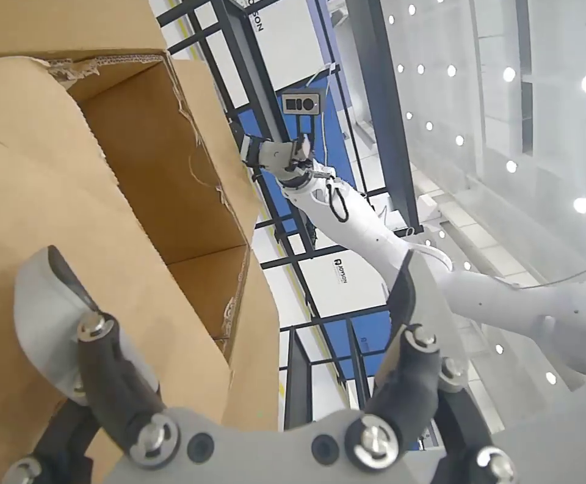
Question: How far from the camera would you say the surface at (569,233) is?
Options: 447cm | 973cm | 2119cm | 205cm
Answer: 447cm

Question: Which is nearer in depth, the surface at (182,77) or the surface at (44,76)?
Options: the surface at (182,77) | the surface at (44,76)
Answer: the surface at (44,76)

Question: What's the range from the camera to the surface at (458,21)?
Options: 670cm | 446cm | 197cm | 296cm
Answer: 446cm

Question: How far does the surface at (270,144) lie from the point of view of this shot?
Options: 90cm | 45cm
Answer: 45cm

